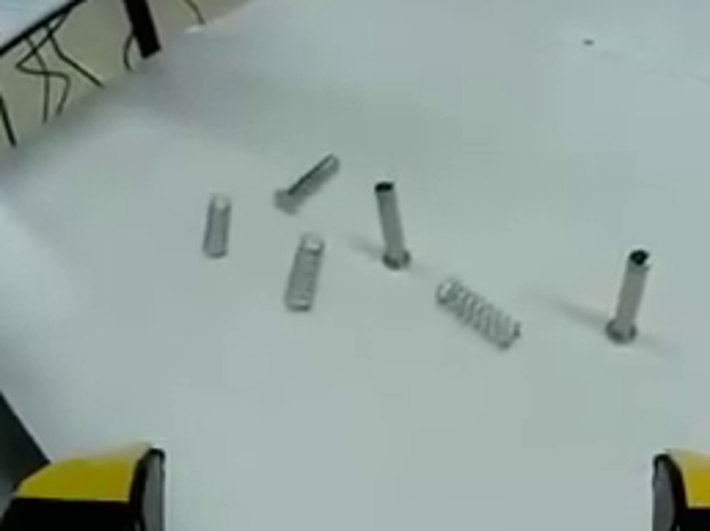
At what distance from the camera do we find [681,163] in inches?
14.98

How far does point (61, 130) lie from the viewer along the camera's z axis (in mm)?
585

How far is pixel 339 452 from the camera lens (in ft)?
0.903

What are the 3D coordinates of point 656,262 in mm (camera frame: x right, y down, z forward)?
(183, 1, 322)

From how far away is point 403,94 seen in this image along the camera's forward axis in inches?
20.02

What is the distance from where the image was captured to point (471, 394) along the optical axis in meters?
0.286

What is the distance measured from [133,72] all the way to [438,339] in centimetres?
54.8

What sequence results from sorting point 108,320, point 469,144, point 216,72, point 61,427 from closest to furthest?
point 61,427 < point 108,320 < point 469,144 < point 216,72

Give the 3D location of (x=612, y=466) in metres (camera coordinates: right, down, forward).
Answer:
(0.117, 0.096, 0.241)

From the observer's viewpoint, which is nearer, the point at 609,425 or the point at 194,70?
the point at 609,425

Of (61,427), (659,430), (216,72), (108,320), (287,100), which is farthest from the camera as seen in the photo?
(216,72)

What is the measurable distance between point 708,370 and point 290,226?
28.1 centimetres

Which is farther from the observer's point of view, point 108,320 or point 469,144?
point 469,144

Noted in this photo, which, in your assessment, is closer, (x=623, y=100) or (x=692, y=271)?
(x=692, y=271)

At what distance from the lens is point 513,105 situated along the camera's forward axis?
0.469 meters

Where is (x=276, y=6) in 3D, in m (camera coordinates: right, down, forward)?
(-0.113, -0.353, 0.741)

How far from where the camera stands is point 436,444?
270 mm

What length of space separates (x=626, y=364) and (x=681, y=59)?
38.3 cm

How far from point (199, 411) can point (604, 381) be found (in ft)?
0.700

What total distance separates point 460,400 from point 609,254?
0.445ft

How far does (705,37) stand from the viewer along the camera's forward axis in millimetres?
521

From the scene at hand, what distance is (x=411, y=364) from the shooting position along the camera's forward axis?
1.003ft

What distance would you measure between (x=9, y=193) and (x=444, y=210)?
0.426 m
